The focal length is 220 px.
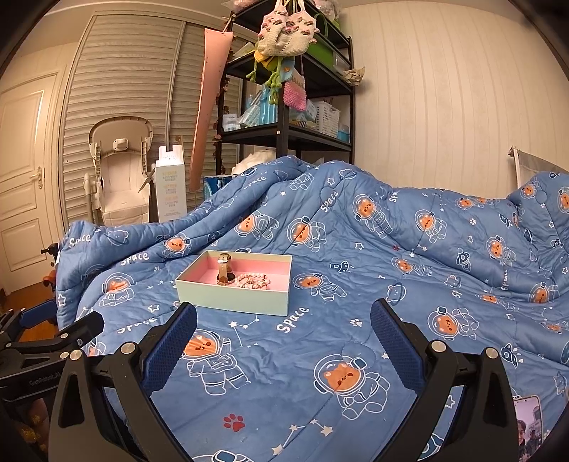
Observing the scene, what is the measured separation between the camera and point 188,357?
23.6 cm

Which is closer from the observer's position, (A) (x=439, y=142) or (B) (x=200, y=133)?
(B) (x=200, y=133)

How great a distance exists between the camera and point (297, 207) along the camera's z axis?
1.878ft

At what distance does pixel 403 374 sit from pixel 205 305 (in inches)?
13.59

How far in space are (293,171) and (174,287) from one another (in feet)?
1.866

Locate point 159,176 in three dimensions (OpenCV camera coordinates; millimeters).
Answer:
(-446, -228, 669)

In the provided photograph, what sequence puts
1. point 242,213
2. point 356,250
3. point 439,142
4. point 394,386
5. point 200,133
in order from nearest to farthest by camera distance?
point 394,386 < point 356,250 < point 242,213 < point 200,133 < point 439,142

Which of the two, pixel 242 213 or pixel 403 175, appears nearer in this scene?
pixel 242 213

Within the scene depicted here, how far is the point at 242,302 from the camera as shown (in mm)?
342

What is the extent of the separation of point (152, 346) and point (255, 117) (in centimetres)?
116.9

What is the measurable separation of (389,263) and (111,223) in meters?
1.415

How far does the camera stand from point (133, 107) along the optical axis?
1.080 meters

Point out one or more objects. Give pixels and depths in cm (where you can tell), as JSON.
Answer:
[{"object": "watch", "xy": [223, 272], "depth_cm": 42.3}, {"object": "phone", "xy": [530, 423]}, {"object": "black shelf rack", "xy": [284, 131], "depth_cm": 83.5}, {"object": "blue space-print quilt", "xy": [355, 284], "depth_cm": 44.3}, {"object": "mint-green box", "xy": [233, 296], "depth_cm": 34.0}]

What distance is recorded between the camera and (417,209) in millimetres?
547

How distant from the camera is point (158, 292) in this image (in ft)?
1.191

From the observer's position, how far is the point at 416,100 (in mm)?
1008

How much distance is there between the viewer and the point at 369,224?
1.879 ft

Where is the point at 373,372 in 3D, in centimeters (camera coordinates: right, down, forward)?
(11.7, 17.4, 22.9)
